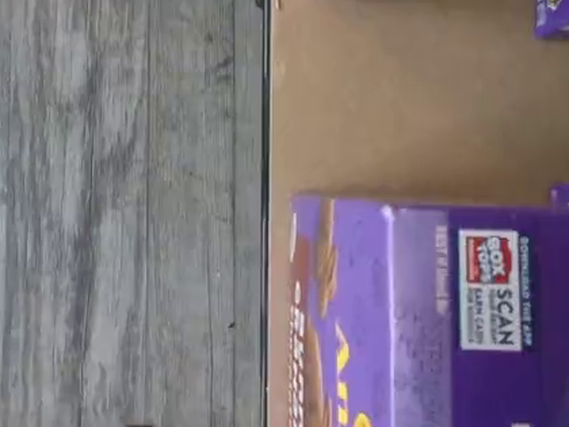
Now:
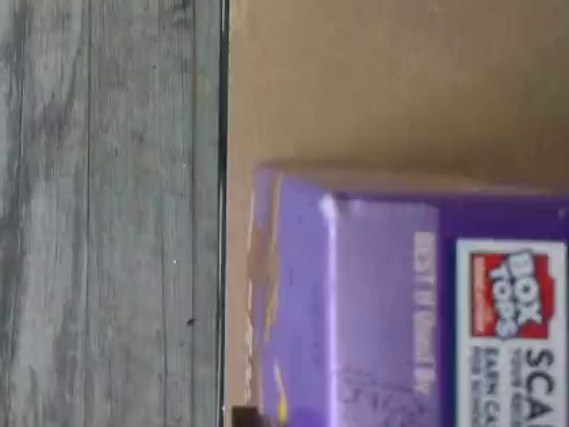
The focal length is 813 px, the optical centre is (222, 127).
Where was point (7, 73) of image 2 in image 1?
[81, 119]
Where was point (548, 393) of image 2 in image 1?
[509, 313]
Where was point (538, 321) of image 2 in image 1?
[503, 274]
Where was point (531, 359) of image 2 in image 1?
[500, 295]
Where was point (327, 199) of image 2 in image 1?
[386, 207]
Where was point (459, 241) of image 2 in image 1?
[460, 231]
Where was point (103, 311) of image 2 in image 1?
[160, 315]
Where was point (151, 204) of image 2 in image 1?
[199, 226]
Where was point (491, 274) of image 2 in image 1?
[477, 248]
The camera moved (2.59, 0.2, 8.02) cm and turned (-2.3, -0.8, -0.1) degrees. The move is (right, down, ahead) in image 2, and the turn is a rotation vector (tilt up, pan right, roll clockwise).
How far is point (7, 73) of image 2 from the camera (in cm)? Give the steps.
Same point in image 1: (81, 119)
Lens distortion: small
With the camera's turn undone = (81, 119) rotated by (2.3, 0.8, 0.1) degrees = (93, 86)
Disparity in x = 93 - 7 = 86 px
Pixels from centre = 93 - 222 = -129 px
Depth = (focal length * move right - pixels from centre * move ahead) / disparity = (813 * 2.59 - (-129) * 8.02) / 86 = (2105.67 - (-1034.58)) / 86 = 3140.25 / 86 = 36.5 cm
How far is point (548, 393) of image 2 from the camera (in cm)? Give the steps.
Same point in image 1: (509, 313)
Lens distortion: small
With the camera's turn undone = (509, 313) rotated by (2.3, 0.8, 0.1) degrees = (519, 280)
Disparity in y = 280 - 393 = -113 px
Pixels from centre = 280 - 127 = 153 px
Depth = (focal length * move down - pixels from centre * move ahead) / disparity = (813 * 0.2 - 153 * 8.02) / (-113) = (162.6 - 1227.06) / (-113) = -1064.46 / (-113) = 9.4 cm
